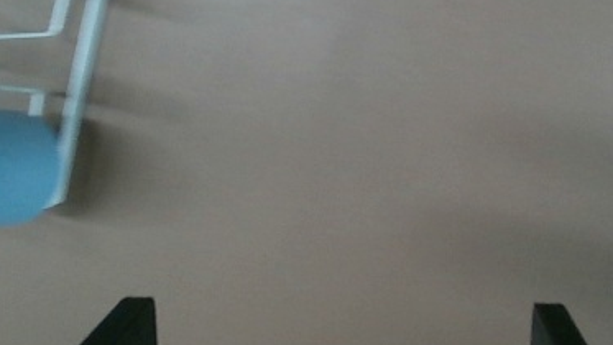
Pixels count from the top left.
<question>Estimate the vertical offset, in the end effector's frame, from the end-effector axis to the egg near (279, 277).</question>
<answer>Egg not visible</answer>
